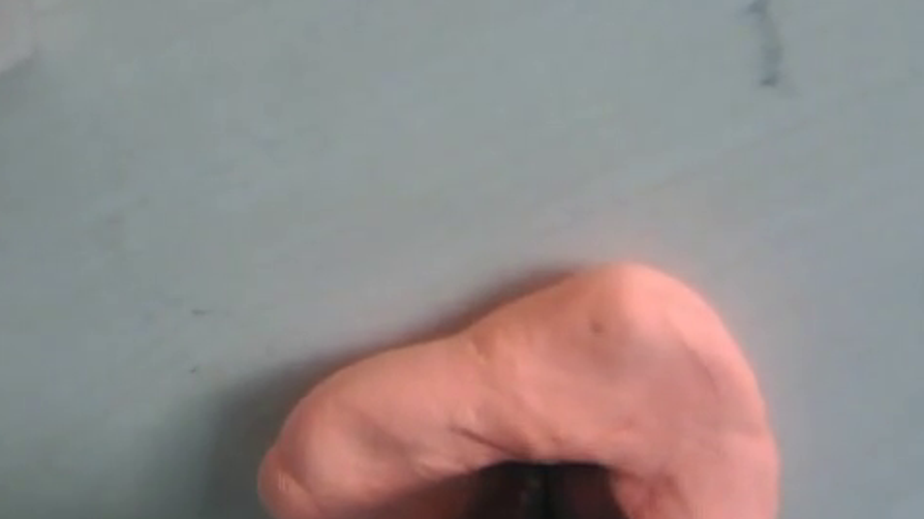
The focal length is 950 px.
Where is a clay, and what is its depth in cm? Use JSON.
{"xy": [611, 366], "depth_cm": 11.1}
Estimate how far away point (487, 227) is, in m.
0.11
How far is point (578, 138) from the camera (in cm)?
10.9
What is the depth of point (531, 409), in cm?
11.1
